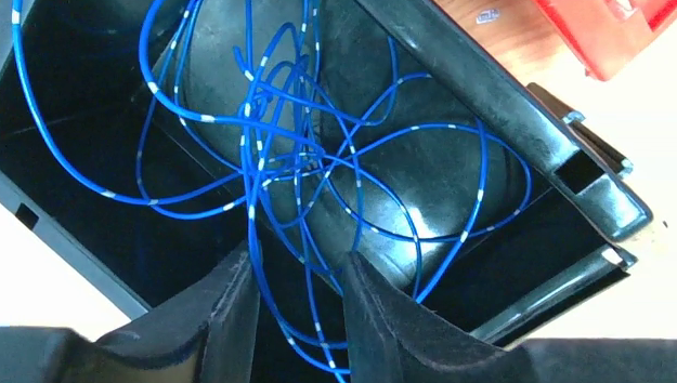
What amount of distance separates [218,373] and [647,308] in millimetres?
169

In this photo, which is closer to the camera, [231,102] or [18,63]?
[18,63]

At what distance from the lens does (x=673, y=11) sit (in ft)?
0.399

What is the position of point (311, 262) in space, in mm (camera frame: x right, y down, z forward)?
(-12, 30, 196)

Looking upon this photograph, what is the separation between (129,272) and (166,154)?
0.214ft

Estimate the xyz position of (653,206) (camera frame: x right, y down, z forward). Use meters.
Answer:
(0.110, 0.005, 0.171)

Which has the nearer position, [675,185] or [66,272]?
[675,185]

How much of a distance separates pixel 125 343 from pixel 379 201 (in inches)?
5.11

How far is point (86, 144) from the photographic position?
156mm

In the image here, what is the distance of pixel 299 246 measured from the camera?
0.196 meters

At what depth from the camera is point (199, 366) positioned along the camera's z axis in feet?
0.246

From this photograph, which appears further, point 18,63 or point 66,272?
point 66,272

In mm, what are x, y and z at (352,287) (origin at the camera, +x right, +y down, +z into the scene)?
(4, 28, 135)

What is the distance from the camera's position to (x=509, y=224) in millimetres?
177

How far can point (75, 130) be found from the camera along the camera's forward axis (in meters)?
0.155

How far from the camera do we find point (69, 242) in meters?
0.127

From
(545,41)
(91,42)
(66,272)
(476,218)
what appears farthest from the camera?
(66,272)

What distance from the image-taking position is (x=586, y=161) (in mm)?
93

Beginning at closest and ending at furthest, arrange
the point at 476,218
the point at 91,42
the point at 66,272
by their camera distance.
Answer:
the point at 91,42
the point at 476,218
the point at 66,272

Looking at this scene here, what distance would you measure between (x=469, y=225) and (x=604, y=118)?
0.057 meters

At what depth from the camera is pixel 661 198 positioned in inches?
6.68

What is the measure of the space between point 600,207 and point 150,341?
0.087 meters

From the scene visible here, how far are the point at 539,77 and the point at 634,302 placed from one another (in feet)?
0.309
